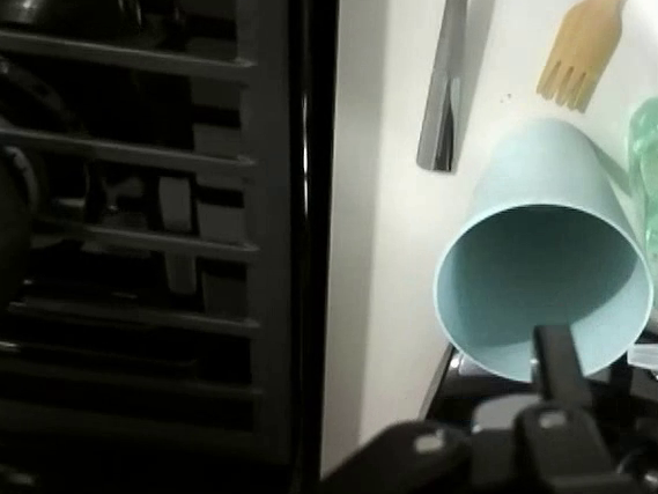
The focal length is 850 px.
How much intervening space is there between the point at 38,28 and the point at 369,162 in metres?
0.179

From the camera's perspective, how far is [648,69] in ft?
1.332

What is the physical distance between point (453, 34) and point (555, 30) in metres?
0.050

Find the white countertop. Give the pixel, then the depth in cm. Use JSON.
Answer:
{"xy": [386, 244], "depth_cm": 49.2}

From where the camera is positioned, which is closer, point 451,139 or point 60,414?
point 451,139

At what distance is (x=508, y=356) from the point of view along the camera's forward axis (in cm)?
36.4

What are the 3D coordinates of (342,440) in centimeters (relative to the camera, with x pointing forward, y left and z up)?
(58.0, -1.0, -13.2)

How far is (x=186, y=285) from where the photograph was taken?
21.51 inches

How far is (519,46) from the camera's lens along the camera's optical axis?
41.6cm

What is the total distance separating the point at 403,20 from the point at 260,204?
0.120m

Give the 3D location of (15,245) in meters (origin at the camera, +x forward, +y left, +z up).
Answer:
(0.468, 0.156, 0.000)

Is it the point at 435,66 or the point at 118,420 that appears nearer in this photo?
the point at 435,66

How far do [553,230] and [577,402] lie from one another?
0.323m

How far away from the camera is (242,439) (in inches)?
21.62

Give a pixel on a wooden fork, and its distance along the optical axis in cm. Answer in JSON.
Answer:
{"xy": [590, 37], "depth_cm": 40.4}

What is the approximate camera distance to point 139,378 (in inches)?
21.56

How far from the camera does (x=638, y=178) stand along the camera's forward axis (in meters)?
0.376

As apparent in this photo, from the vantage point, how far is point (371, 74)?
442 mm

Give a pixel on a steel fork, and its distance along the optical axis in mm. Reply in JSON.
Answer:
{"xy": [452, 52], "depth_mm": 418}

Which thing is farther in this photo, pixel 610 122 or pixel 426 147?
pixel 426 147
